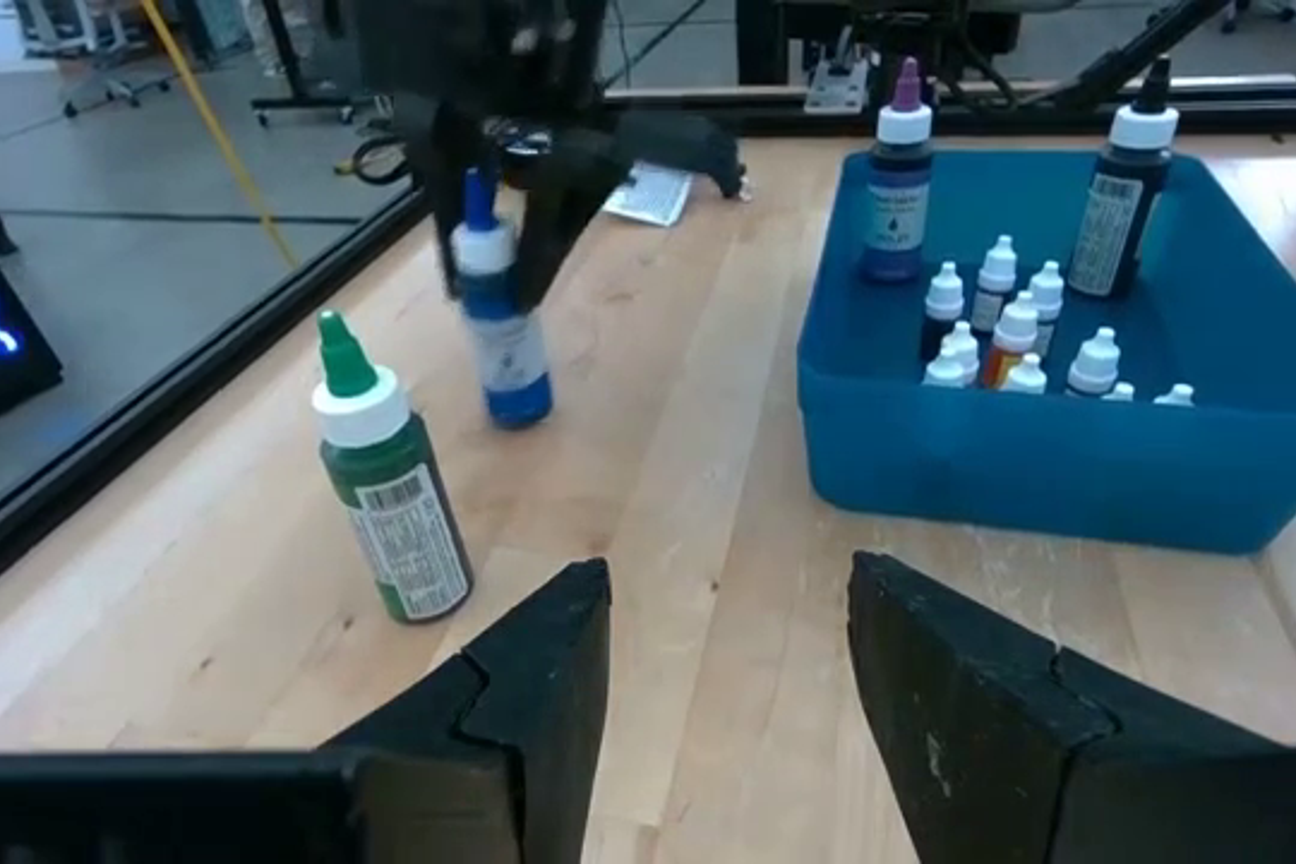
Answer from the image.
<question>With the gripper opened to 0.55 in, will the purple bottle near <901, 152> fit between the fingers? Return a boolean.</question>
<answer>false</answer>
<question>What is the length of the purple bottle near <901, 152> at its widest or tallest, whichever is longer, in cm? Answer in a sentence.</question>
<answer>The real-world length of the purple bottle near <901, 152> comes to approximately 12.5 cm.</answer>
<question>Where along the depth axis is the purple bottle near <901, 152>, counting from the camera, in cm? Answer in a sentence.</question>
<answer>The purple bottle near <901, 152> appears at a camera distance of 43.4 cm.</answer>
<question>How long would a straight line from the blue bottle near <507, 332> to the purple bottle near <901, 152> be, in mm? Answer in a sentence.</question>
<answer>The purple bottle near <901, 152> lies at a distance from the blue bottle near <507, 332> of about 248 mm.</answer>
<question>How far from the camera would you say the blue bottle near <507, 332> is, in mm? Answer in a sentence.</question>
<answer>Relative to the camera, the blue bottle near <507, 332> sits at a depth of 352 mm.</answer>
